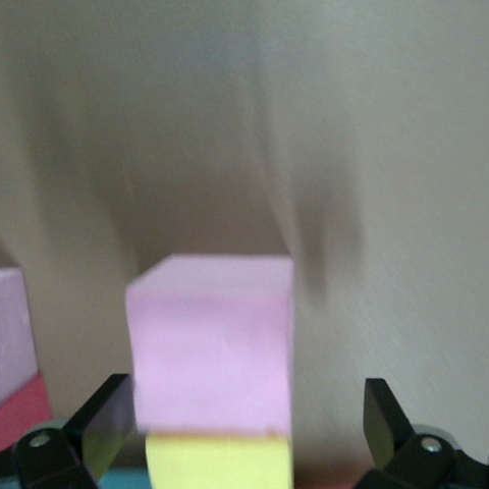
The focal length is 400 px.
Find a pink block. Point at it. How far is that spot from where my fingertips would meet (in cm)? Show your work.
Where the fingertips would meet: pixel (249, 398), depth ≈ 16.4 cm
Pink block: pixel (211, 318), depth ≈ 14.8 cm
Ahead = object depth - fingertip depth = 14.8 - 16.4 = -1.6 cm
Right of the fingertips ≈ -1.3 cm
Down from the fingertips ≈ -3.6 cm
Total distance = √(ahead² + right² + down²) = √((-1.6)² + (-1.3)² + (-3.6)²) = 4.1 cm
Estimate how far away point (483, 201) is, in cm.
19.3
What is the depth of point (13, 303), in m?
0.205
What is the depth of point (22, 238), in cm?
20.7
